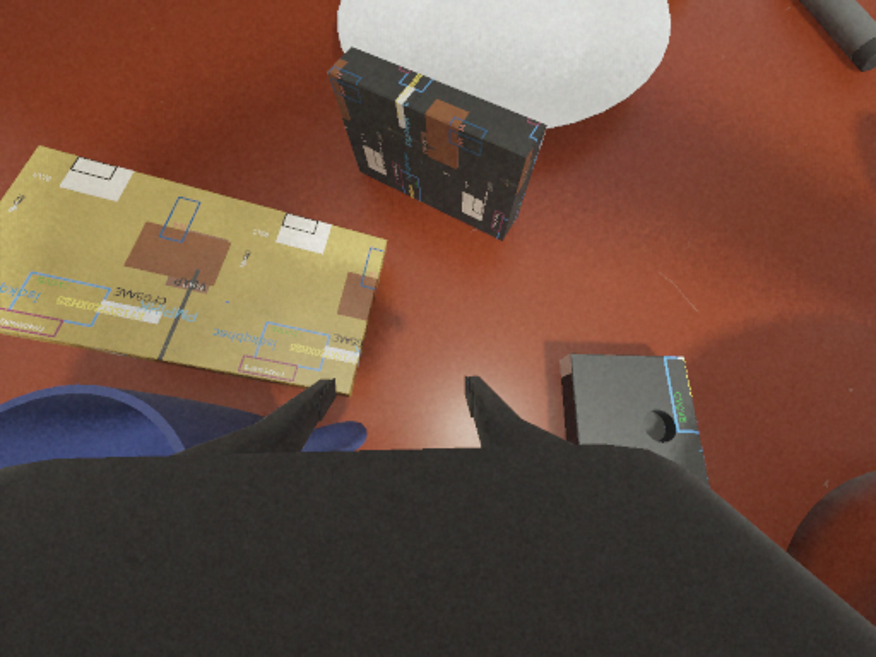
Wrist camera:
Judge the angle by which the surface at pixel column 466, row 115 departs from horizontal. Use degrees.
0
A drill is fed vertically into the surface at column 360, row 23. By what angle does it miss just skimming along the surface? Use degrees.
67
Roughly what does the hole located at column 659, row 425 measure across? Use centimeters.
1.5
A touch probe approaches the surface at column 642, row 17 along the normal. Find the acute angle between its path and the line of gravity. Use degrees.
23
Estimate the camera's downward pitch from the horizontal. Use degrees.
72
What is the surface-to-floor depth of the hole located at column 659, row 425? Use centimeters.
0.8
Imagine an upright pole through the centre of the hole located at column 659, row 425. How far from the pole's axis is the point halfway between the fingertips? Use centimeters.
12.1
